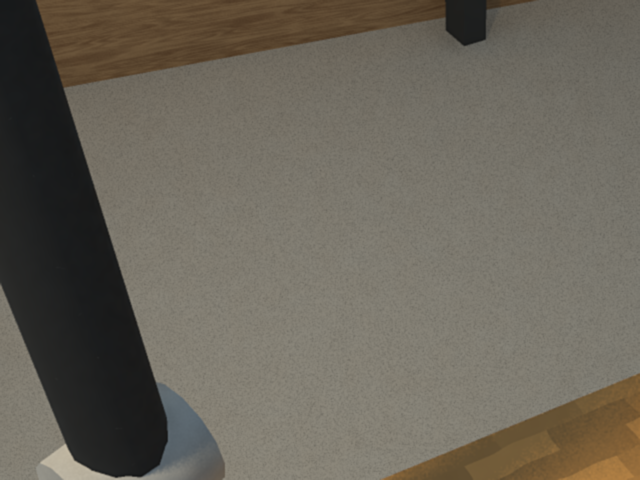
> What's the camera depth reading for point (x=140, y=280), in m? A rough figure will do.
2.2 m.
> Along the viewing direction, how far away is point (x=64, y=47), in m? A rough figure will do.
2.8 m.
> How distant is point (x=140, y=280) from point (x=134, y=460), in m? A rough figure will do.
That's roughly 1.8 m.
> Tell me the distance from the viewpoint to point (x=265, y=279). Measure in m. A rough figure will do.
Maybe 2.2 m.
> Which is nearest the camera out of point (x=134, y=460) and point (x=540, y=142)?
Point (x=134, y=460) is nearer.
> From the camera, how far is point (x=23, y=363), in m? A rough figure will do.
I'd say 2.1 m.
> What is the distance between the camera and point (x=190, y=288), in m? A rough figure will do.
I'd say 2.2 m.
